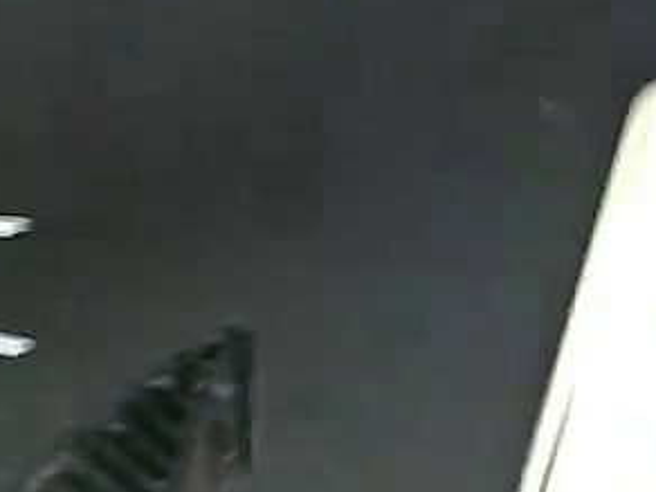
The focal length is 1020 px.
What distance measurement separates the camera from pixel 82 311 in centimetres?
22.4

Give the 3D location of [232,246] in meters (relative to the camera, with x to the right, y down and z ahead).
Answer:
(-0.020, 0.000, 0.218)

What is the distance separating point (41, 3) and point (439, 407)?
0.415ft

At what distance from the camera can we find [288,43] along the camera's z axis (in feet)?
0.649

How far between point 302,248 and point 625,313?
74mm

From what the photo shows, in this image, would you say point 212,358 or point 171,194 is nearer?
point 212,358

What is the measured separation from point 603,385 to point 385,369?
0.166 ft

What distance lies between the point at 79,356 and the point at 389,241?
7.4 centimetres

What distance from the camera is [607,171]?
8.45 inches

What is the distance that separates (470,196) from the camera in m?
0.216

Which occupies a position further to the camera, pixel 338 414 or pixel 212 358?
pixel 338 414

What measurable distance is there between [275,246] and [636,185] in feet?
0.254

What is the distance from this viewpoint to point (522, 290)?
22.7 centimetres

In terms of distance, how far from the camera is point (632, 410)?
0.783 ft

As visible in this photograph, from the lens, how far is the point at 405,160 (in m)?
0.211

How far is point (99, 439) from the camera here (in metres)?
0.110

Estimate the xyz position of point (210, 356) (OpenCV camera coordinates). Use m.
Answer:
(-0.015, 0.014, 0.128)

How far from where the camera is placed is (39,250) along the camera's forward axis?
0.216 meters

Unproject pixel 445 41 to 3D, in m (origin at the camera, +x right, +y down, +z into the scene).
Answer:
(0.023, -0.040, 0.199)

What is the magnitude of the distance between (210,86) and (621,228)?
92 millimetres
